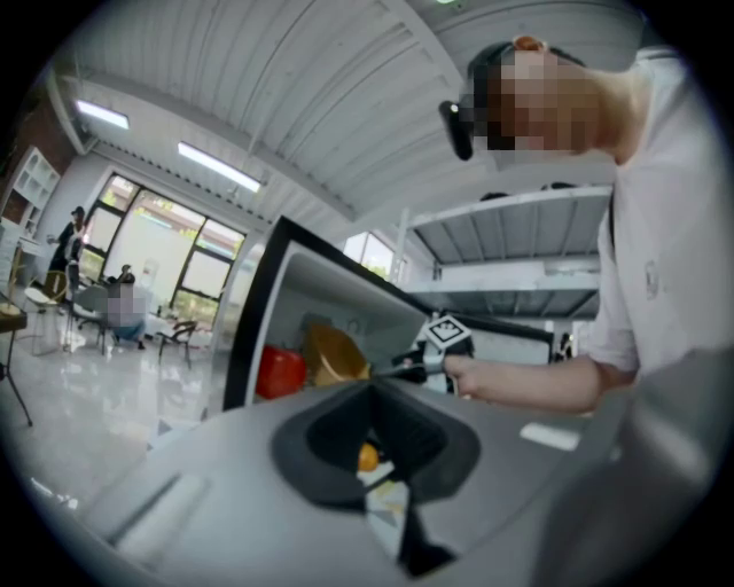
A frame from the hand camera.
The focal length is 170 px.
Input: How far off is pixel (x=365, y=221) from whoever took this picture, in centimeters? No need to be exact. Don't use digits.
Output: Two hundred thirty-three centimetres.
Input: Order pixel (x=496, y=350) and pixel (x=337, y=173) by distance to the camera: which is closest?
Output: Pixel (x=496, y=350).
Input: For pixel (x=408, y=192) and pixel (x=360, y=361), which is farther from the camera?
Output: Pixel (x=408, y=192).
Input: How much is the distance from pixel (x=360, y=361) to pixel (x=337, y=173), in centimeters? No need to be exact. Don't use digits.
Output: Two hundred twenty-one centimetres.
